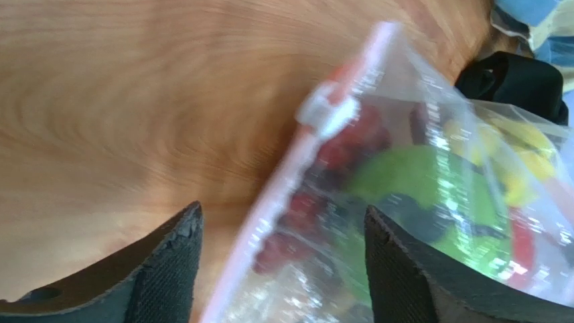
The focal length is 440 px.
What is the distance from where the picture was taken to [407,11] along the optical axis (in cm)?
28.4

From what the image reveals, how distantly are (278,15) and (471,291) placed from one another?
13.4 centimetres

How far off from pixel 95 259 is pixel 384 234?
0.326 feet

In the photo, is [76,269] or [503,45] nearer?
[76,269]

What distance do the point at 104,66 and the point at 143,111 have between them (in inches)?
0.87

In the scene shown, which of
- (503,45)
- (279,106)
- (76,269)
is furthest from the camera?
(503,45)

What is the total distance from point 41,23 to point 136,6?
1.08 inches

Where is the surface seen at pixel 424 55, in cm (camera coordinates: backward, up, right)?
(-35.2, 8.6, 11.2)

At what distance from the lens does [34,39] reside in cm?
10.4

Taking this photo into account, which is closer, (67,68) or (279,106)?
(67,68)

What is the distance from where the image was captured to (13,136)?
0.359 feet

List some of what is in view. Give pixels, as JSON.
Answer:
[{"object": "zip strip", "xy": [293, 175]}]

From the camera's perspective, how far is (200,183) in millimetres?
182

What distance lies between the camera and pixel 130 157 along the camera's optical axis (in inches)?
5.68

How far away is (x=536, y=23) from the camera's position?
0.28 meters

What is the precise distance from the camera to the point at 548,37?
0.46 metres

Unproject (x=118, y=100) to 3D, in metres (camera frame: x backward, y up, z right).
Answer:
(-0.131, 0.018, -0.051)

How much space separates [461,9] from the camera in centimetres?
38.1
